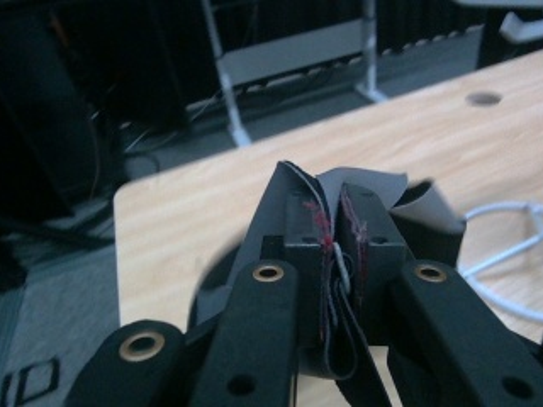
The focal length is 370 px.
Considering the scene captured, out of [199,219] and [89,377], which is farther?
[199,219]

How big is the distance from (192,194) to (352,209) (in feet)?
1.305

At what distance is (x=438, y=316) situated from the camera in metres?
0.058

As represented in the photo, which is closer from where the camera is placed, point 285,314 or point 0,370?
point 285,314

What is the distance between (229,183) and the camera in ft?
1.564

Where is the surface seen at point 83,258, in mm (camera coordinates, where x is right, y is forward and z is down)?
(-666, 1350, 197)

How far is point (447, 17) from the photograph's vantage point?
2.367 m

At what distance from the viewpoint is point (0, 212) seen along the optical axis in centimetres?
126.7

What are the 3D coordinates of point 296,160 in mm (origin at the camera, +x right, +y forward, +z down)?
(33, 493, -58)

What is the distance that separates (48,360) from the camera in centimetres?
104.7

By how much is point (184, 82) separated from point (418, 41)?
1.571 m

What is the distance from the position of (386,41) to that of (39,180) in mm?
2111

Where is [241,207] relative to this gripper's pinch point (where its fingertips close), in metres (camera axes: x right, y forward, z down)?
(-0.051, 0.322, -0.003)

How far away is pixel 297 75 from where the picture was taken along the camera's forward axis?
7.657 feet

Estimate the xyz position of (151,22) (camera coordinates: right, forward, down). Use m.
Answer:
(-0.457, 1.437, -0.694)

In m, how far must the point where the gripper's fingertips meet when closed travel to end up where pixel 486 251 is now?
0.277

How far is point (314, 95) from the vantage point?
2118 millimetres

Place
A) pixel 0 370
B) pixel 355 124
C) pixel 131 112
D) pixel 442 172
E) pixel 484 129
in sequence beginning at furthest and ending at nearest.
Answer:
pixel 131 112
pixel 0 370
pixel 355 124
pixel 484 129
pixel 442 172

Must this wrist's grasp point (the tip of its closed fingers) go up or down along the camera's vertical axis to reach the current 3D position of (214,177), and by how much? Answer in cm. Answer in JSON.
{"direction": "up", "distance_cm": 4.3}

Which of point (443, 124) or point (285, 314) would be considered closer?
point (285, 314)

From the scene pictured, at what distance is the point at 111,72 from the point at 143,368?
199.7 centimetres

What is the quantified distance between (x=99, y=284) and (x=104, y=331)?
0.200 meters

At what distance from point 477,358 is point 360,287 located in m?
0.031

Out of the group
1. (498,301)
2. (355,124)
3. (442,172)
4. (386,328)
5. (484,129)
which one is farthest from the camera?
(355,124)

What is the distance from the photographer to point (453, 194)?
1.273 ft

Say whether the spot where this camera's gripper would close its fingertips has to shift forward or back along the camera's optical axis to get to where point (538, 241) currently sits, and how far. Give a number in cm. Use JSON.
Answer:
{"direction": "forward", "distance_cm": 20.7}

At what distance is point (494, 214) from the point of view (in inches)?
13.94
